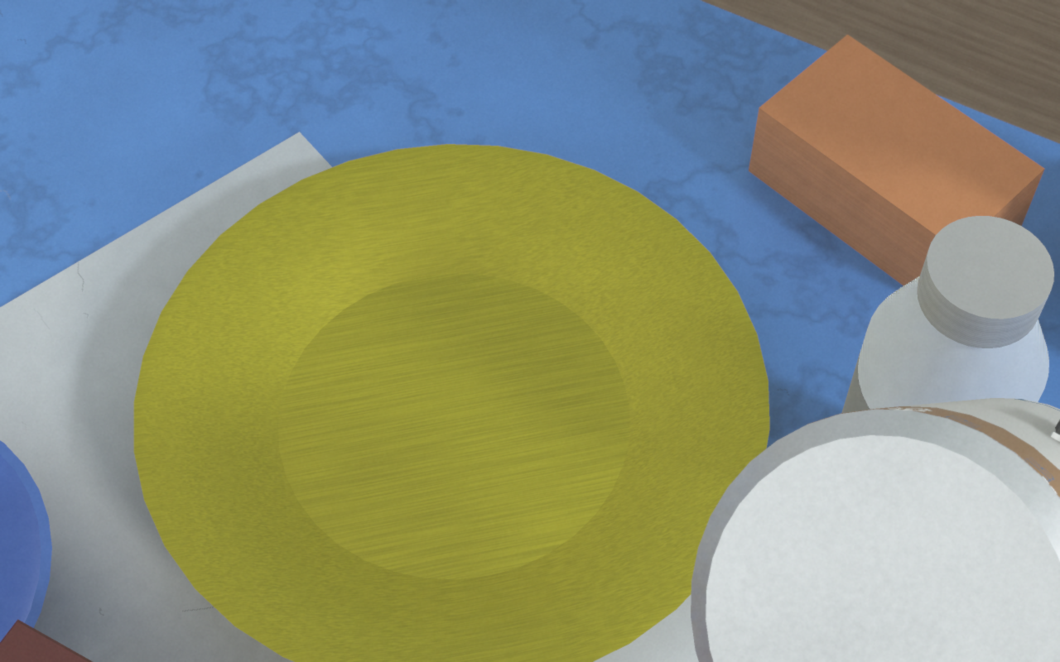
- Quick check: how far is the spot at x=474, y=280 from the block at x=884, y=159?
[A] 40 millimetres
[B] 73 millimetres
[C] 21 millimetres
[D] 136 millimetres
- [D]
- How far does the plate at x=447, y=411 lie from the point of view of this shot?
[A] 175 millimetres
[B] 529 millimetres
[C] 304 millimetres
[D] 920 millimetres
- [B]
- Along the viewing direction, how far away is the block at x=884, y=159?
[A] 259 millimetres
[B] 545 millimetres
[C] 123 millimetres
- [B]
- the spot at x=599, y=175 further than 1000 millimetres from cam
[A] No
[B] Yes
- [A]
- the depth at the spot at x=307, y=264?
[A] 285 millimetres
[B] 550 millimetres
- [B]
